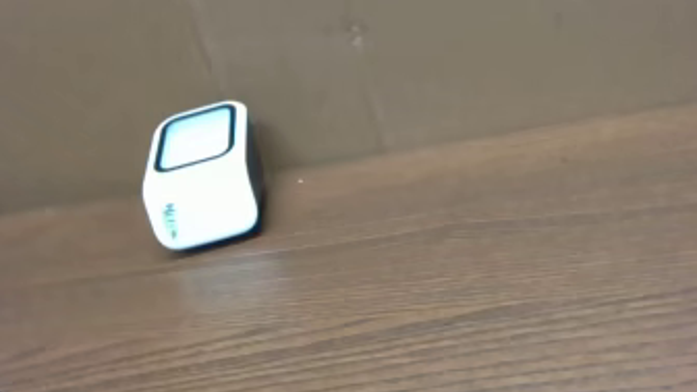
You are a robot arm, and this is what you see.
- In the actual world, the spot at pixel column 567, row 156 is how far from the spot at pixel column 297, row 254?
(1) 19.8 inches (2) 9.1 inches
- (2) 9.1 inches
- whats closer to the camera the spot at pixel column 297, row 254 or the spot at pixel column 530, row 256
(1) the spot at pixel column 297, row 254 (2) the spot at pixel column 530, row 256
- (2) the spot at pixel column 530, row 256
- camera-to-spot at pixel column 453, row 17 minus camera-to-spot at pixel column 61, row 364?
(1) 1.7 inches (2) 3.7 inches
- (2) 3.7 inches
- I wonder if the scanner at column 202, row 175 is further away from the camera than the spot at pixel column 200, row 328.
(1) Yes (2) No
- (1) Yes
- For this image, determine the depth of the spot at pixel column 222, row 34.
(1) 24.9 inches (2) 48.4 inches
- (1) 24.9 inches
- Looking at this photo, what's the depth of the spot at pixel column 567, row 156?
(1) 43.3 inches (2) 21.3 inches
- (2) 21.3 inches
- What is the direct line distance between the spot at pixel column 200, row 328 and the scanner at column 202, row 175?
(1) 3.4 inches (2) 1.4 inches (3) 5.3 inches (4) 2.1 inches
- (3) 5.3 inches
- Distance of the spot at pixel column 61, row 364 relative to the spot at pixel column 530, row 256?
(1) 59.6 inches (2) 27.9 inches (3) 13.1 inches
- (3) 13.1 inches
